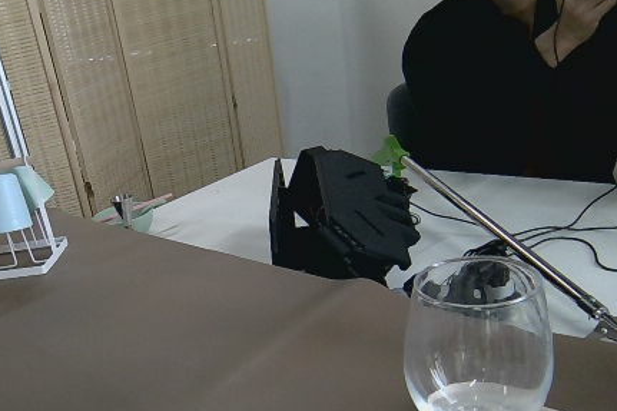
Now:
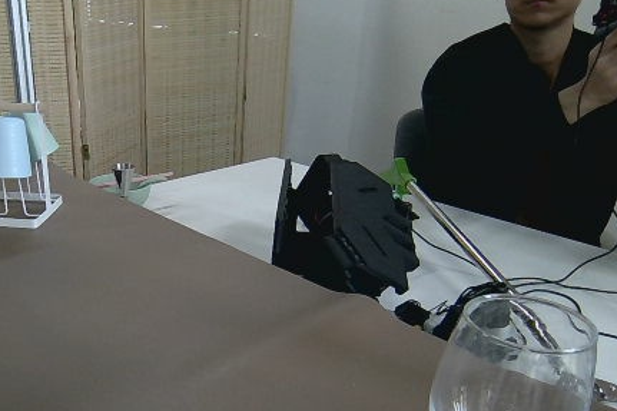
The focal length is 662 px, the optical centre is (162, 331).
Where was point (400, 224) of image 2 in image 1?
[394, 201]
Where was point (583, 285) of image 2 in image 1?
[594, 225]
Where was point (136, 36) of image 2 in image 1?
[118, 69]
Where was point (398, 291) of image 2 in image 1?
[402, 267]
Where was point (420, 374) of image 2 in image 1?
hidden
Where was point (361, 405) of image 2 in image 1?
[371, 387]
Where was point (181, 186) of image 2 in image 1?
[183, 205]
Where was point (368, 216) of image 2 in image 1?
[360, 201]
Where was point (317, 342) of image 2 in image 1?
[323, 334]
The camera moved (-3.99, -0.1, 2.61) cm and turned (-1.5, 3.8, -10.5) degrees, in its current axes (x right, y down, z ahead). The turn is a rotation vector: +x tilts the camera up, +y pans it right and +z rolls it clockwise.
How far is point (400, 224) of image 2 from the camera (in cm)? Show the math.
In image 1: (394, 201)
Lens distortion: small
With the camera's turn undone = (394, 201) rotated by (1.5, -3.8, 10.5) degrees = (368, 226)
Parallax in x = 368 − 400 = -32 px
Pixels from centre = 368 − 162 = 206 px
Depth = (focal length × move right − pixels from centre × move ahead) ÷ parallax = (662 × (-3.99) − 206 × 2.61) ÷ (-32) = (-2641.38 − 537.66) ÷ (-32) = -3179.04 ÷ (-32) = 99.3 cm
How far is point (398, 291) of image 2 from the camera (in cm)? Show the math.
In image 1: (402, 267)
Lens distortion: small
With the camera's turn undone = (402, 267) rotated by (1.5, -3.8, 10.5) degrees = (363, 291)
Parallax in x = 363 − 398 = -35 px
Pixels from centre = 363 − 162 = 201 px
Depth = (focal length × move right − pixels from centre × move ahead) ÷ parallax = (662 × (-3.99) − 201 × 2.61) ÷ (-35) = (-2641.38 − 524.61) ÷ (-35) = -3165.99 ÷ (-35) = 90.5 cm
